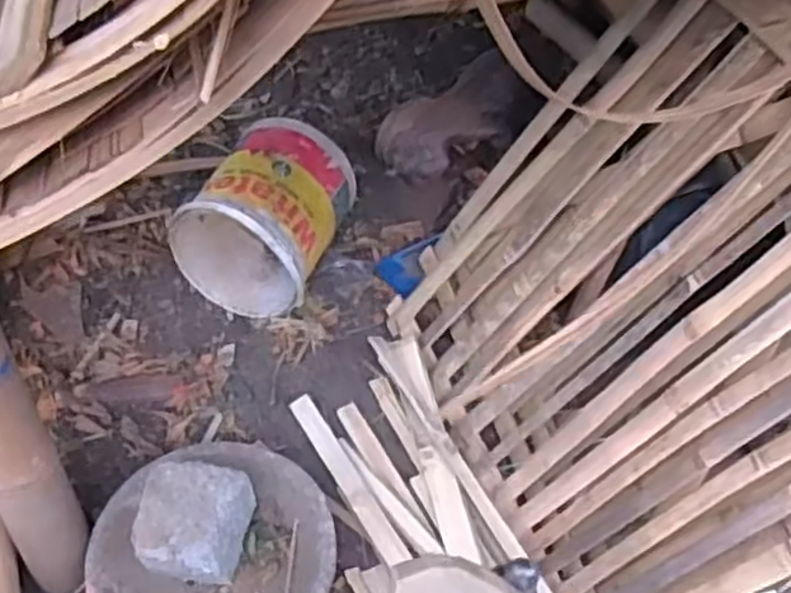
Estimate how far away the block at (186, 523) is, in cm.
86.0
